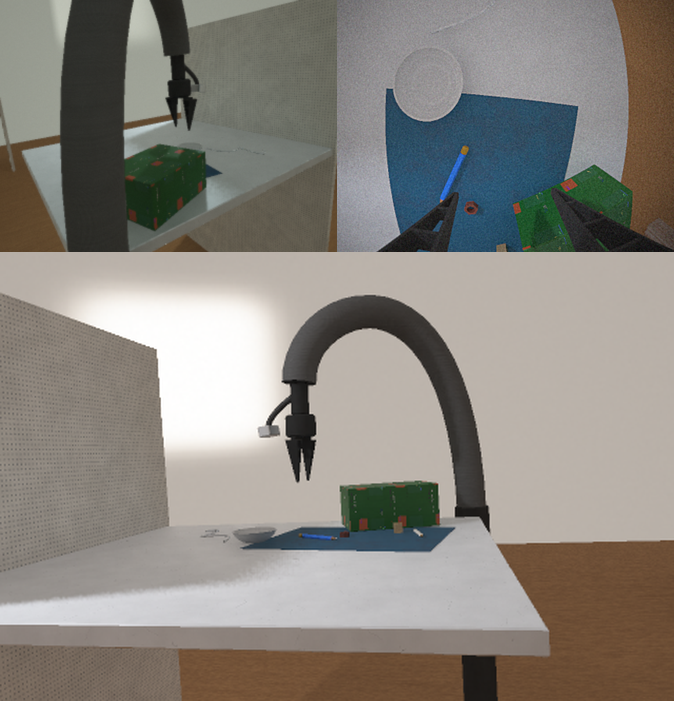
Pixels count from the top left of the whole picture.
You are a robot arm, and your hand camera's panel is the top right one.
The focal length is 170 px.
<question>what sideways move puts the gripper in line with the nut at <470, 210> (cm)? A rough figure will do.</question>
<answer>4 centimeters left.</answer>
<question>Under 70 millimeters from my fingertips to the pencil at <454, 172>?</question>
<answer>No.</answer>
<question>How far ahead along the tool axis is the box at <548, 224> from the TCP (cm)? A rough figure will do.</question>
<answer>5 centimeters.</answer>
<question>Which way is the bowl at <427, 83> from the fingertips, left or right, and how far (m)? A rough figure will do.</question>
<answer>0.10 meters left.</answer>
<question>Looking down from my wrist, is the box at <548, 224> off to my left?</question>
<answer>No.</answer>
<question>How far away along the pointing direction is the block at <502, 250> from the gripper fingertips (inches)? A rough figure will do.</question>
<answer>4 inches.</answer>
